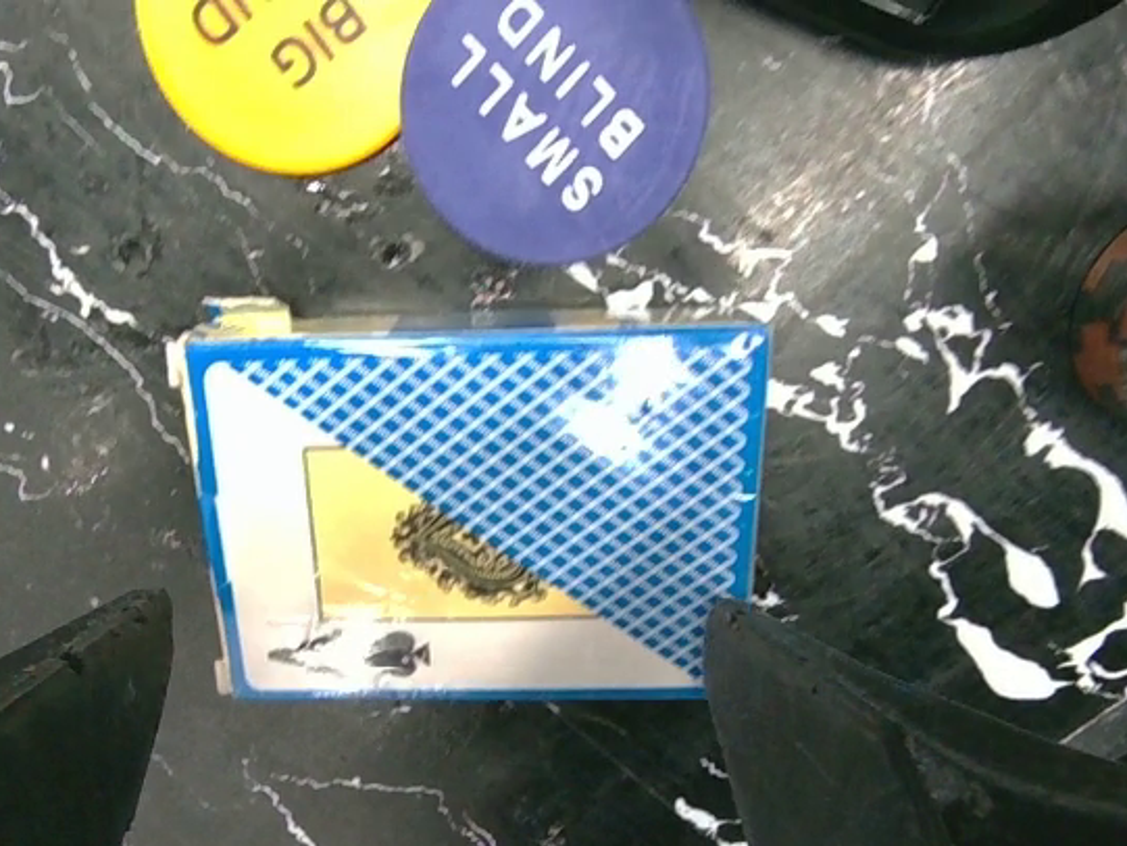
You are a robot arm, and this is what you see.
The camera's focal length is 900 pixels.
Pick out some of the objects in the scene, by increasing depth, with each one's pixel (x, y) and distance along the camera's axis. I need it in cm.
purple round token: [542, 132]; 13.9 cm
yellow round token: [305, 88]; 14.1 cm

